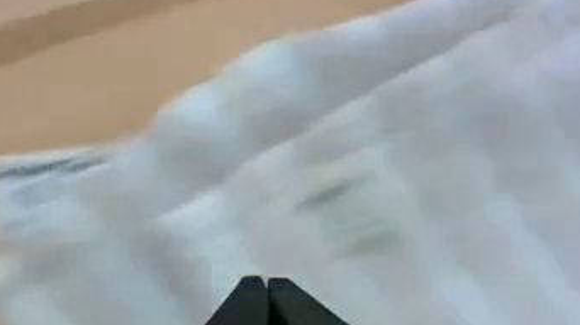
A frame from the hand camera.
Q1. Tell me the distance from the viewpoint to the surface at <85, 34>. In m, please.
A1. About 0.215m.

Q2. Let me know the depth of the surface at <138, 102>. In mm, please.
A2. It's about 213mm away.

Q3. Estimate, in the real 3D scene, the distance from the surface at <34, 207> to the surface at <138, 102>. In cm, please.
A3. About 5.7cm apart.

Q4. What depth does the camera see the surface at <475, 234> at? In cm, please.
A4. 22.2cm.

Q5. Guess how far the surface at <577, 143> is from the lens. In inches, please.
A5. 9.3in, roughly.

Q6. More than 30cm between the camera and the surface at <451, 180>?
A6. nope

